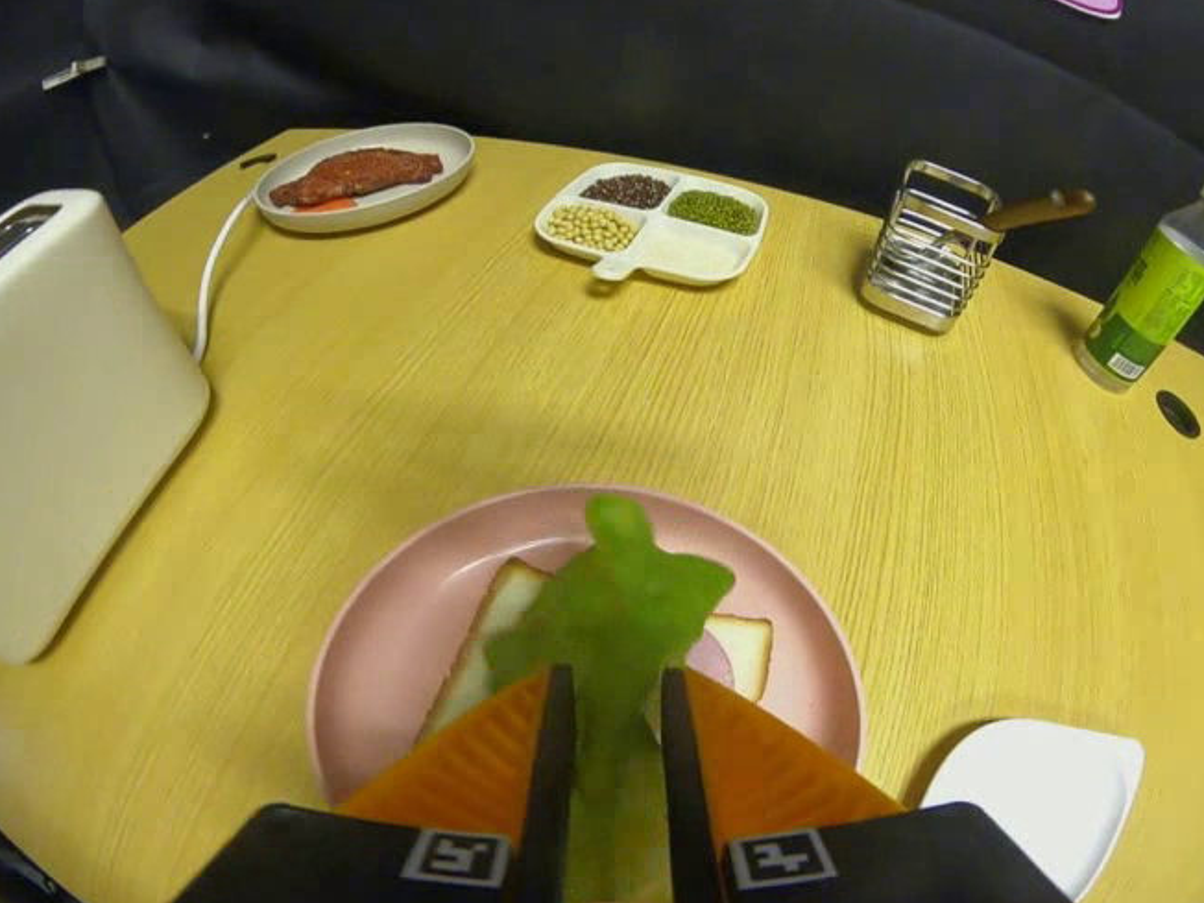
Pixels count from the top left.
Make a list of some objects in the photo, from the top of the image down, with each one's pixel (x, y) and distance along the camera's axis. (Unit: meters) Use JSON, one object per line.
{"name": "white oval plate", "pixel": [455, 146], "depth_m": 0.498}
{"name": "white divided dish", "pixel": [667, 248], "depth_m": 0.405}
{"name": "metal wire basket", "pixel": [927, 263], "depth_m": 0.359}
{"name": "bread slice", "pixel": [746, 645], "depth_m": 0.218}

